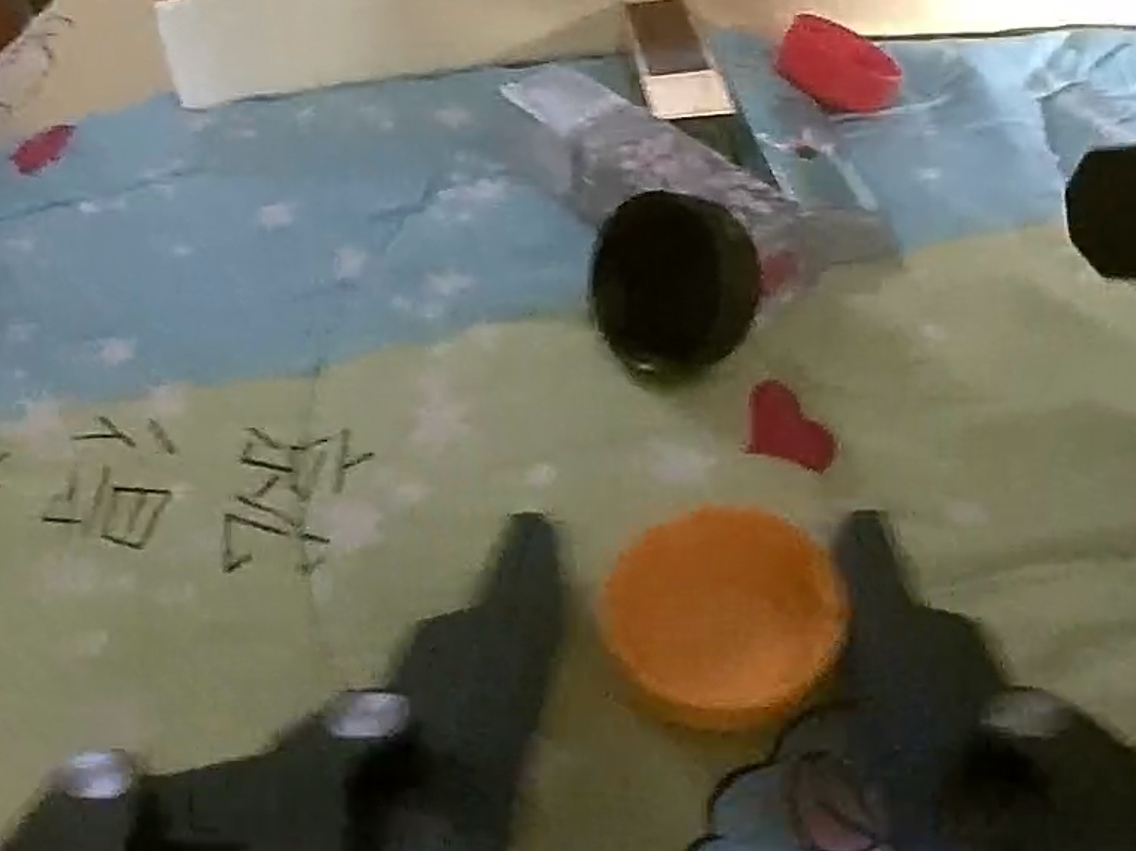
- Moving your eyes downward from the top of the picture, which do you hit first: the black cap at <676, 285> or the red cap at <833, 63>?
= the red cap
- If you crop this photo from the bottom edge upward, is the red cap at <833, 63> the last of the two to be cut away, compared with the black cap at <676, 285>?
= yes
- With only the camera's flash as light, would the red cap at <833, 63> receive more flash light than the orange cap at <724, 619>?
= no
